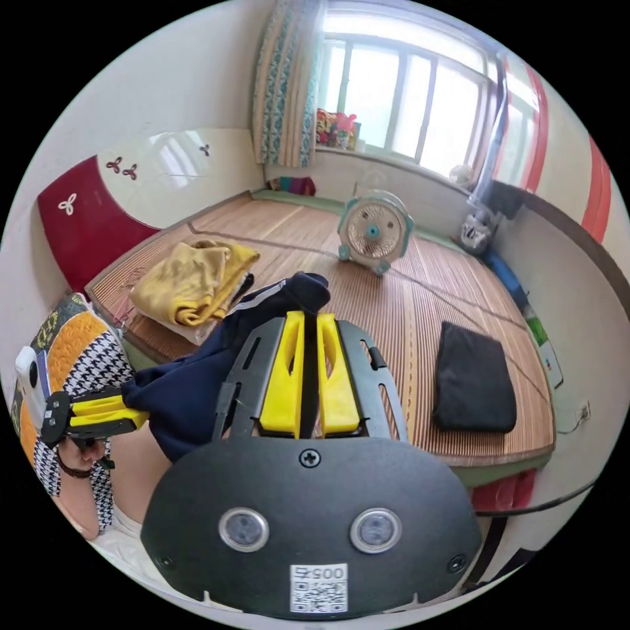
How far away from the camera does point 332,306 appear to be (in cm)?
62.4

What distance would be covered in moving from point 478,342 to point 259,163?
7.031 feet

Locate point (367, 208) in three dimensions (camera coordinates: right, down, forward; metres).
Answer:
(0.213, -0.467, 0.677)

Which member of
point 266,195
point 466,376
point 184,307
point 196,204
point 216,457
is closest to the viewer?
point 216,457

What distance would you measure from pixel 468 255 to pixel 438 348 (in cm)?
125.9

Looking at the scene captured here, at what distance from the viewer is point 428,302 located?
2.330 feet

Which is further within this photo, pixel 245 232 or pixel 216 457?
pixel 245 232

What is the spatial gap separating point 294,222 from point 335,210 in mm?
457

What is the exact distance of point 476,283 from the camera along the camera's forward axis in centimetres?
90.3

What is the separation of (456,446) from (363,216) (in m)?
0.887

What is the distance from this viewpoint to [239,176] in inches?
46.68

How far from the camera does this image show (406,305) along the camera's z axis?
68.2 cm

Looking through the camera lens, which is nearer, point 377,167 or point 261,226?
point 261,226

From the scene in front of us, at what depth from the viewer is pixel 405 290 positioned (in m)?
0.746

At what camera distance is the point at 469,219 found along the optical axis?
1.159 m

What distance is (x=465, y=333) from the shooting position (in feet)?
1.742

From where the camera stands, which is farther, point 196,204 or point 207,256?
point 196,204

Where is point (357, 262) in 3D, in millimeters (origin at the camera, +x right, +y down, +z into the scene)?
(191, -268, 840)

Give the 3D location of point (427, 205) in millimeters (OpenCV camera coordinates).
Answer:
(1016, -1042, 1321)

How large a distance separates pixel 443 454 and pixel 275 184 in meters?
2.243

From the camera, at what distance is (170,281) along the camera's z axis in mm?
437

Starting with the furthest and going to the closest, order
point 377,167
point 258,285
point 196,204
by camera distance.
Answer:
point 377,167 > point 196,204 > point 258,285

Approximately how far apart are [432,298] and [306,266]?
1.916 feet
